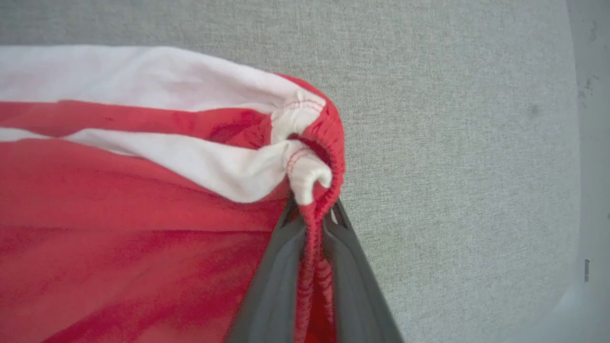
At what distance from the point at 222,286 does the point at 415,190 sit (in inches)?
5.01

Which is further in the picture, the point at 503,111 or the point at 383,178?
the point at 503,111

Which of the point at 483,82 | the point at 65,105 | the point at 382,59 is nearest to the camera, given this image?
the point at 65,105

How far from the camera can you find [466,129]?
0.16m

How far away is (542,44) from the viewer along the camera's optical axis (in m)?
0.18

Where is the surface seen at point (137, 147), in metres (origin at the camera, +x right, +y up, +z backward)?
(-0.078, 0.011, -0.108)

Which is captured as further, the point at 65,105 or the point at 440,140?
the point at 440,140

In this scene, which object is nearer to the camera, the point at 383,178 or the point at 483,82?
the point at 383,178

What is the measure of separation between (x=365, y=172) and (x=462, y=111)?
3.37 inches

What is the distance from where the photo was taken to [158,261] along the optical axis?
119 mm

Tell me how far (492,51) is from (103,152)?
25.2cm

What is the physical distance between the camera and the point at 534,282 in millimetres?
183

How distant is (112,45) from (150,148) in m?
0.05

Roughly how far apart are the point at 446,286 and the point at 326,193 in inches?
5.31

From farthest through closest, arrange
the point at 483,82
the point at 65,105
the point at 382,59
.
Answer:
1. the point at 483,82
2. the point at 382,59
3. the point at 65,105

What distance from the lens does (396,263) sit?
0.15 meters

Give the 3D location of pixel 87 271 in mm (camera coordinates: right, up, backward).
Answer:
(-106, -50, -111)

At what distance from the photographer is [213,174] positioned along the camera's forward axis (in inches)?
4.49

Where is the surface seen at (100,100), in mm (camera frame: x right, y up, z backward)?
(-97, 33, -109)

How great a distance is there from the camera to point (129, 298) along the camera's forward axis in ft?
0.38

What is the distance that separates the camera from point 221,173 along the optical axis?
4.49 inches

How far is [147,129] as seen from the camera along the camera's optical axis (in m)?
0.11

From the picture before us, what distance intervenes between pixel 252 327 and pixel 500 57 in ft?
0.75
